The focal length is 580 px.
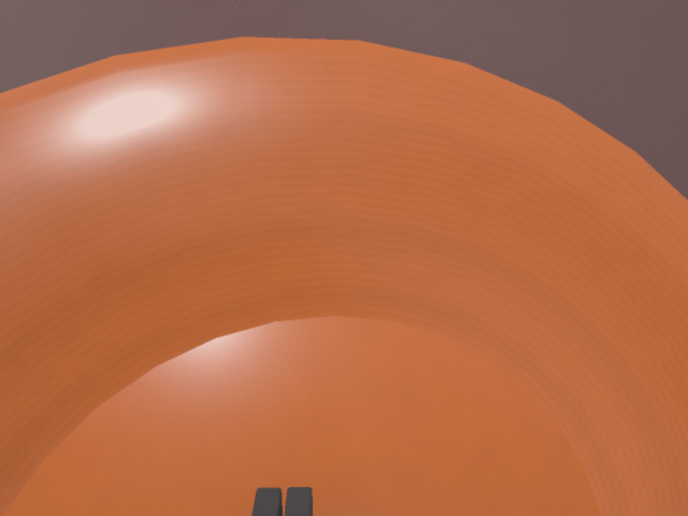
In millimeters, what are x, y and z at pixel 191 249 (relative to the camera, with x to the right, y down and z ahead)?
(-29, -2, 110)

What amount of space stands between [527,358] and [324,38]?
0.283 feet

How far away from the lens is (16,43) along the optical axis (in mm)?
111

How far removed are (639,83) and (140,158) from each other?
12.5 centimetres

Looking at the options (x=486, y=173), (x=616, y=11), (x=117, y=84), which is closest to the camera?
(x=117, y=84)

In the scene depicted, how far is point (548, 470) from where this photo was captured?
138 millimetres

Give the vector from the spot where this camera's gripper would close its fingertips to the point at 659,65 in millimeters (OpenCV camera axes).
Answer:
(94, -99, 40)

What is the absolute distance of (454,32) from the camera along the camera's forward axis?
0.135 metres

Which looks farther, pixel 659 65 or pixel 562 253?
pixel 659 65

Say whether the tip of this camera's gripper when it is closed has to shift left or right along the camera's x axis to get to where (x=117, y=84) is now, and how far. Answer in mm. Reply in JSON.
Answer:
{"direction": "left", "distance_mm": 27}

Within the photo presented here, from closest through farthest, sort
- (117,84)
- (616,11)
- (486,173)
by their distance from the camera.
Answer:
(117,84), (486,173), (616,11)

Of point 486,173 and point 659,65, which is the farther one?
point 659,65

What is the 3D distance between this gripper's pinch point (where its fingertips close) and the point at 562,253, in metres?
0.080

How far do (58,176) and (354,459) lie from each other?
8.1cm

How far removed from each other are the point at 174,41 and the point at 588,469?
0.448 feet

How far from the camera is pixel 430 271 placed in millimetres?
125

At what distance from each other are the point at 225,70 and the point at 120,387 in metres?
0.063

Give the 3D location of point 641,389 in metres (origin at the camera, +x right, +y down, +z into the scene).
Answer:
(0.071, 0.031, 0.137)

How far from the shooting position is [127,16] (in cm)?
11.6

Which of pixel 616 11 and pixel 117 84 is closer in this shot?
pixel 117 84

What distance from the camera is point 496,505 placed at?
0.440 ft

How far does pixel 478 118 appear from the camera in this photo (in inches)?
4.60

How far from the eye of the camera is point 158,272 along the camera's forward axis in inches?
4.29

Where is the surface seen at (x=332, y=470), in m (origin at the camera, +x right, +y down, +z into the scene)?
(-0.002, 0.046, 0.124)

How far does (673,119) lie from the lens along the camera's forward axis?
152 mm

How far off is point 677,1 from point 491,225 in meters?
0.088
